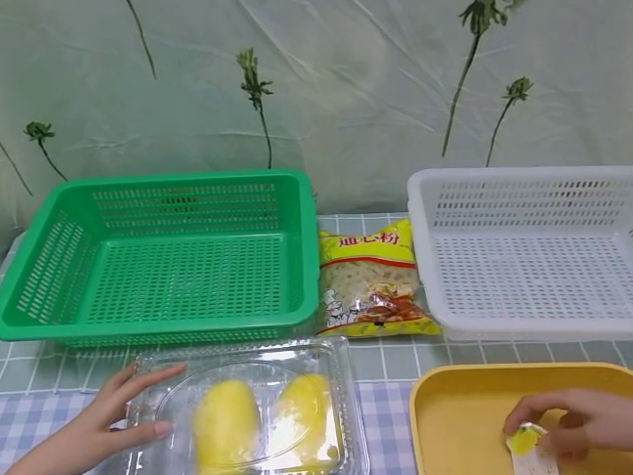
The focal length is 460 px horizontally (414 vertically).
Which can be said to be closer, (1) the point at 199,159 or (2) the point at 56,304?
(2) the point at 56,304

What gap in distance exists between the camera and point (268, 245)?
663 millimetres

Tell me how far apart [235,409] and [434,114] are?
1.534 feet

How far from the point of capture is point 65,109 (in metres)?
0.593

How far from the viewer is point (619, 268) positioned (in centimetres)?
61.5

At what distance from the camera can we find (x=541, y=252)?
64.0 cm

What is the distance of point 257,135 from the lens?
2.081ft

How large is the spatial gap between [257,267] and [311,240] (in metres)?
0.132

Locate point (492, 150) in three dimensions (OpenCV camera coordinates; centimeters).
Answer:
(24.0, -13.0, 63.8)

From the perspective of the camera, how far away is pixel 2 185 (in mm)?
668

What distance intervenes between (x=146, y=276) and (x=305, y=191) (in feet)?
0.845

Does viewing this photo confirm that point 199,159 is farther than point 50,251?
Yes

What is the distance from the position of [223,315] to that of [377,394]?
8.75 inches

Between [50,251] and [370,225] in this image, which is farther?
[370,225]

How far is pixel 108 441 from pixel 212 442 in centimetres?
10.3

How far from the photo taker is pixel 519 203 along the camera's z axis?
0.644m

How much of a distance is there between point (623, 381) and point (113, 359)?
1.831ft

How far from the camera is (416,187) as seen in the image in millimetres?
594

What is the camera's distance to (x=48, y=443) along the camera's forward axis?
0.351m

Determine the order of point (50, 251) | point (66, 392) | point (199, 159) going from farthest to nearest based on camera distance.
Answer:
point (199, 159), point (50, 251), point (66, 392)

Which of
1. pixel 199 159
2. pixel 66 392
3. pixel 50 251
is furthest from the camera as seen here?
pixel 199 159

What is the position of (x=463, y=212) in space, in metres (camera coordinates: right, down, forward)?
(0.206, -0.038, 0.650)

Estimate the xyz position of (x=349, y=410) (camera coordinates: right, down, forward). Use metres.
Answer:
(0.033, 0.192, 0.448)
